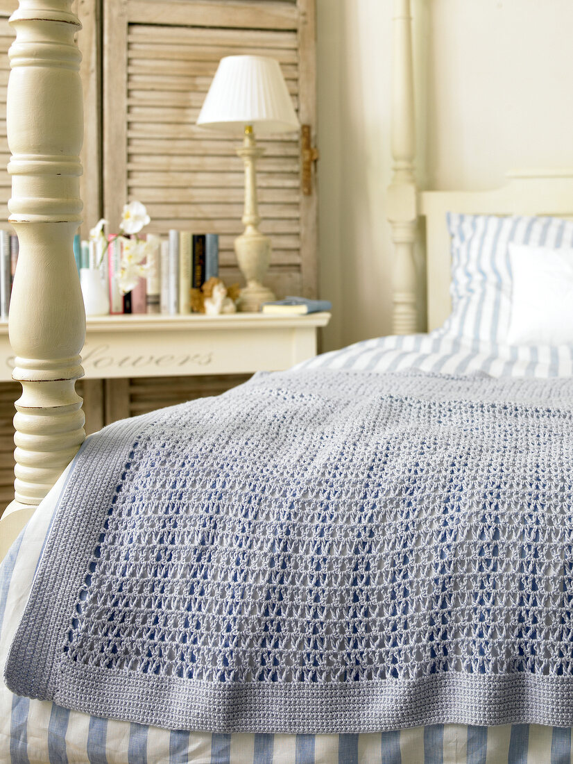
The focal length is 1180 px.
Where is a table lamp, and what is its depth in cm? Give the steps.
Location: (247, 115)
Opposite edges: (247, 55), (254, 310)
Size in the image = sqrt((254 - 247)^2 + (310 - 55)^2) = 255 px
Real size ≈ 57.2 cm
Depth = focal length * real size / size in the image = 1180 * 57.2 / 255 = 264.7 cm
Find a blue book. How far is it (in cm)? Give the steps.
Location: (295, 306)
Opposite edges: (261, 308), (331, 305)
Size in the image = sqrt((331 - 261)^2 + (308 - 305)^2) = 70 px
Real size ≈ 15.9 cm
Depth = focal length * real size / size in the image = 1180 * 15.9 / 70 = 268.0 cm
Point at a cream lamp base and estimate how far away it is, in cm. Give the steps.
Location: (252, 235)
Opposite edges: (249, 124), (254, 310)
Size in the image = sqrt((254 - 249)^2 + (310 - 124)^2) = 186 px
Real size ≈ 42.9 cm
Depth = focal length * real size / size in the image = 1180 * 42.9 / 186 = 272.2 cm
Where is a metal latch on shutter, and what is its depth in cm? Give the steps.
Location: (306, 160)
Opposite edges: (306, 124), (307, 196)
Size in the image = sqrt((307 - 306)^2 + (196 - 124)^2) = 72 px
Real size ≈ 17.1 cm
Depth = focal length * real size / size in the image = 1180 * 17.1 / 72 = 280.2 cm
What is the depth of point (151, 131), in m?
2.802
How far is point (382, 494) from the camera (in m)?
1.591
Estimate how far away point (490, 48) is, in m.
2.930
